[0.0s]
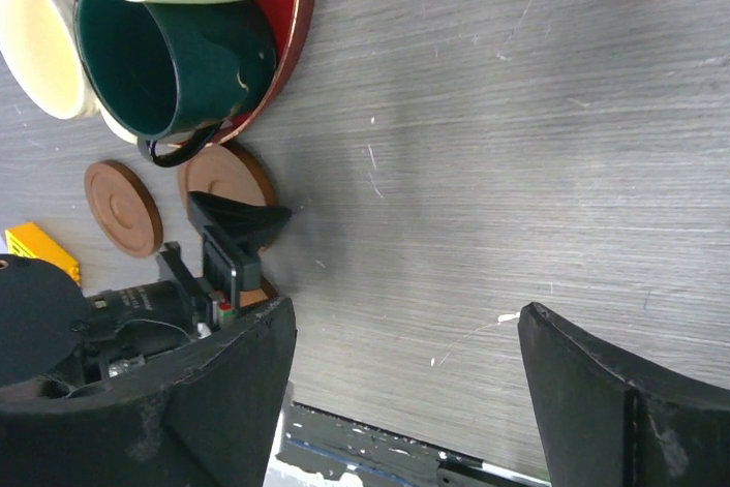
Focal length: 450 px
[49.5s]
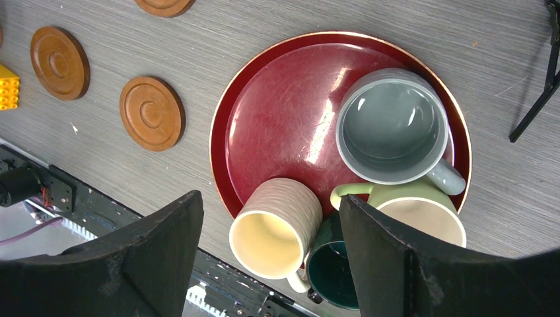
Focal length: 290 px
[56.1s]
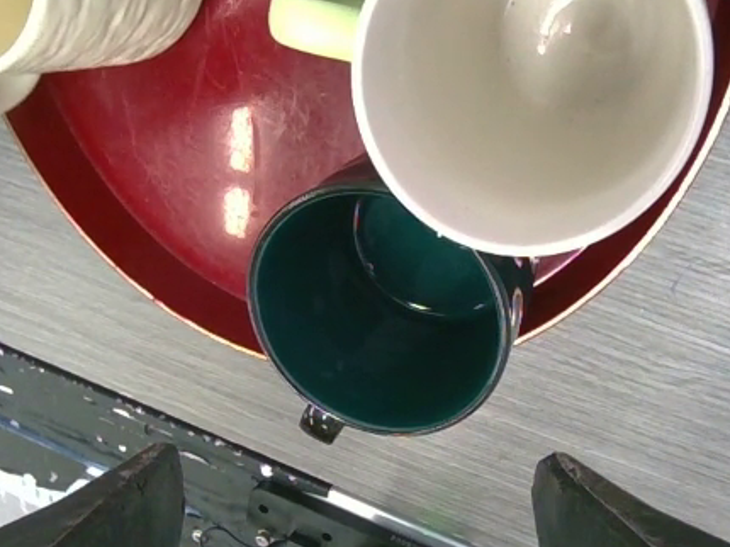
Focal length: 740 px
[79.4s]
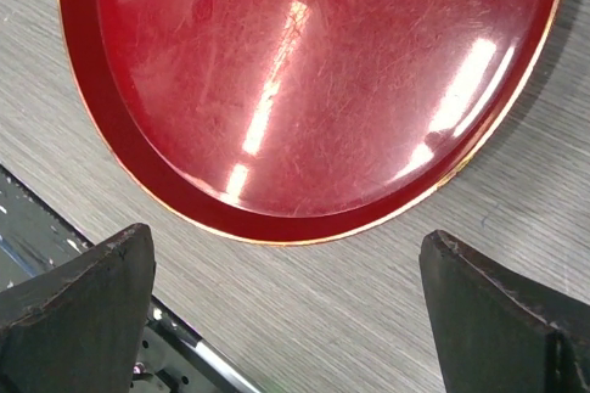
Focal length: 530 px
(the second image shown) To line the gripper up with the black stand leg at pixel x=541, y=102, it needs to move 23.0cm right.
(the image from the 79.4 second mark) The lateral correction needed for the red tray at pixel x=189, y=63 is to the left.
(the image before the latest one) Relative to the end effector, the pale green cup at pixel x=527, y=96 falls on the right.
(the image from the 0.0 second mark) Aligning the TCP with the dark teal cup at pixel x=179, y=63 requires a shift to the left.
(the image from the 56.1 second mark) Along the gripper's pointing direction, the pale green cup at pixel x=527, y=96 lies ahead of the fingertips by 15.8cm.
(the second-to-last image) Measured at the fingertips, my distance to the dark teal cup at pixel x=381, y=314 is 16.2cm.
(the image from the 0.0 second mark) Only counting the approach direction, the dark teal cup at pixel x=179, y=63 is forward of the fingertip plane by 15.0cm.
